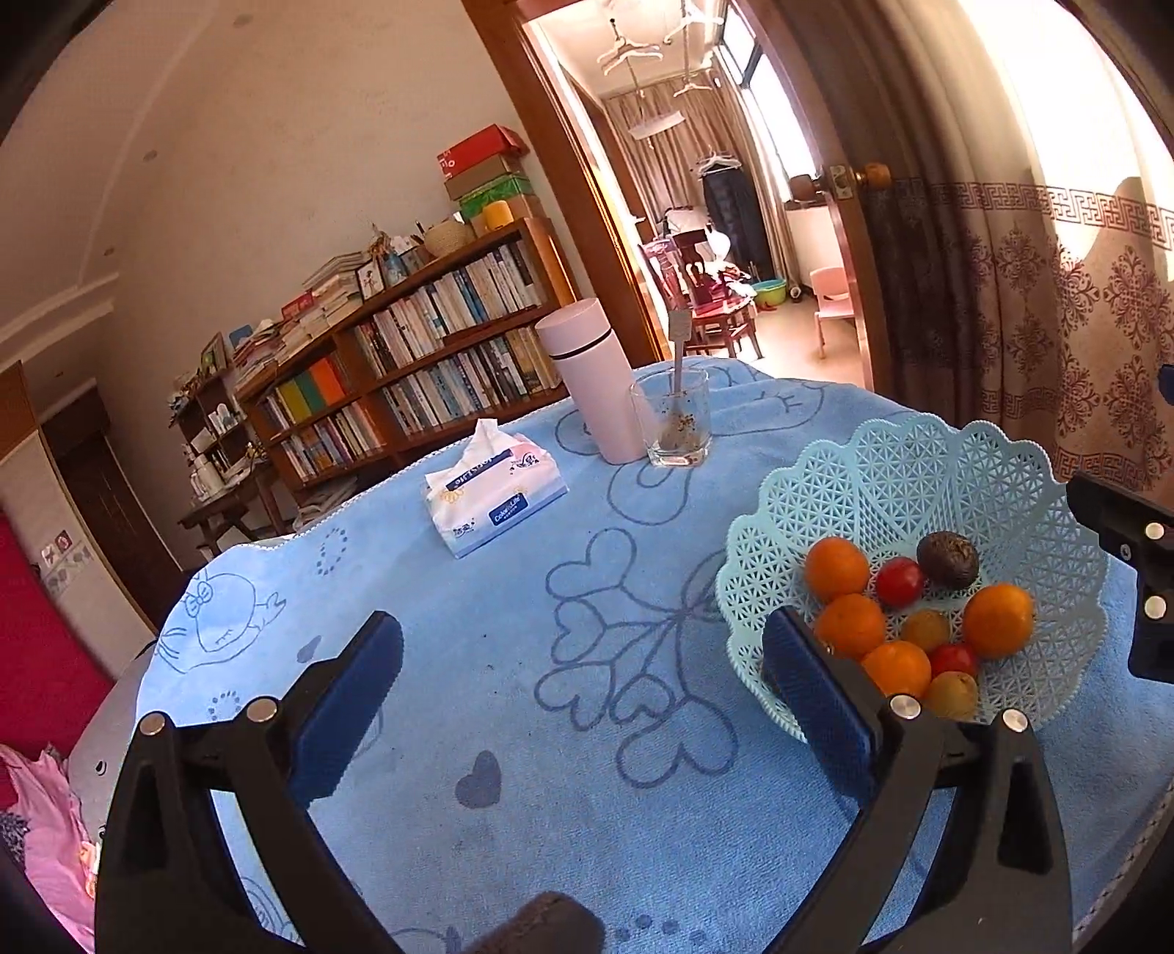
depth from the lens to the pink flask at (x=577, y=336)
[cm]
Maybe 38.0 cm.
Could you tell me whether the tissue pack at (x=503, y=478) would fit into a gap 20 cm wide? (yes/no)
Yes
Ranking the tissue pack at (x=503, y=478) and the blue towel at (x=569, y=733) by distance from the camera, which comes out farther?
the tissue pack
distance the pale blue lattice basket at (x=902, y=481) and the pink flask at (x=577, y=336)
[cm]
They're about 28.4 cm apart.
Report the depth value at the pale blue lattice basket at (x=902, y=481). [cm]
The pale blue lattice basket at (x=902, y=481) sits about 23.7 cm away.
